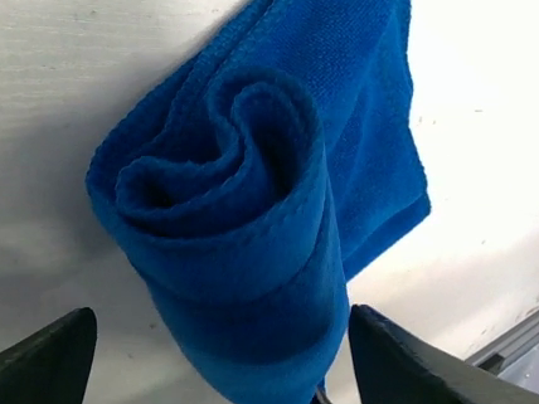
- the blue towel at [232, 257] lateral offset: right 4 mm
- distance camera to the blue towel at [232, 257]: 120 mm
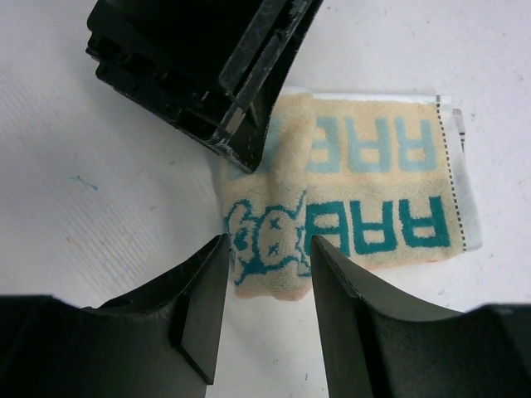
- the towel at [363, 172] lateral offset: right 67 mm
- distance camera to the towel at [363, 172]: 235 mm
